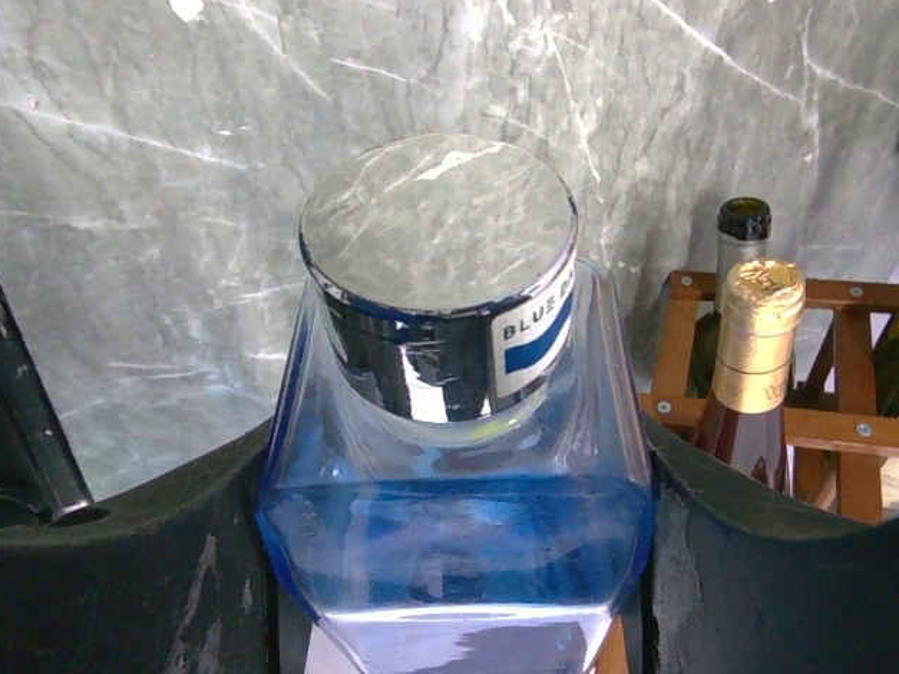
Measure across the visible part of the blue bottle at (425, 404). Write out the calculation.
True size ≈ 6.0 cm
Edge pixels: (278, 404), (637, 404)
Apparent size = 637 - 278 = 359 px
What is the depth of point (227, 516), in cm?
8.7
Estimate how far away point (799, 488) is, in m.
0.387
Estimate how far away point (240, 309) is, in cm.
27.0
